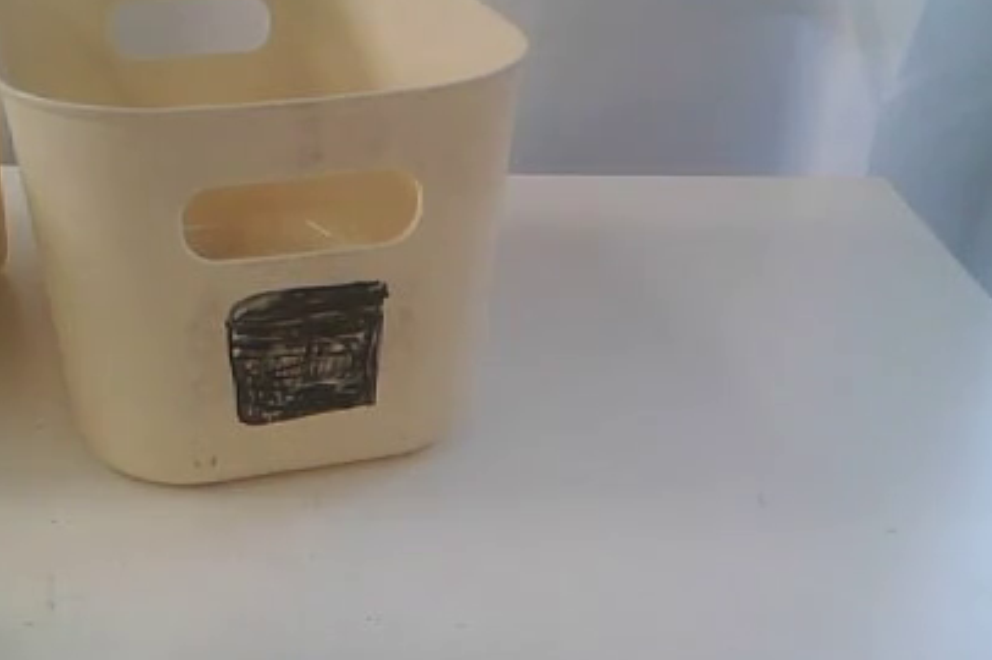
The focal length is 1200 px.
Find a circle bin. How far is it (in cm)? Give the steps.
Pixel: (262, 130)
Edge pixels: (32, 215), (494, 215)
Size in the image = 494 − 32 = 462 px
Actual size ≈ 15.4 cm
Depth = focal length × actual size / size in the image = 1200 × 15.4 / 462 = 40.0 cm
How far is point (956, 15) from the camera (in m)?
0.680
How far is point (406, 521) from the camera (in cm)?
43.4
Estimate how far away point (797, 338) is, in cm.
53.5
